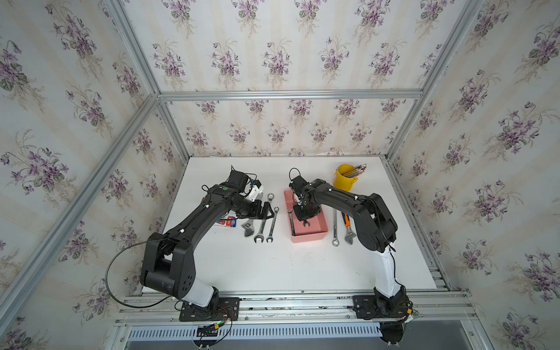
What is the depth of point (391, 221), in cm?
56.8
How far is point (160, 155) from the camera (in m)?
1.024
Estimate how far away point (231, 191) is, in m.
0.624
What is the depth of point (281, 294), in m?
0.803
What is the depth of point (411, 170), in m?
1.102
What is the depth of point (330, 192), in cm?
66.7
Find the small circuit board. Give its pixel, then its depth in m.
(211, 330), 0.722 m
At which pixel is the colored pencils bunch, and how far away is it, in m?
(357, 171), 0.963 m
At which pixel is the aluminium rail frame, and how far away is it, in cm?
(264, 316), 73.4 cm
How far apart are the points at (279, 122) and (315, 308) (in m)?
0.841
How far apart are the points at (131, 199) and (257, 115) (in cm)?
65.6
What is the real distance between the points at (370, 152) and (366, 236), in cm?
84.1
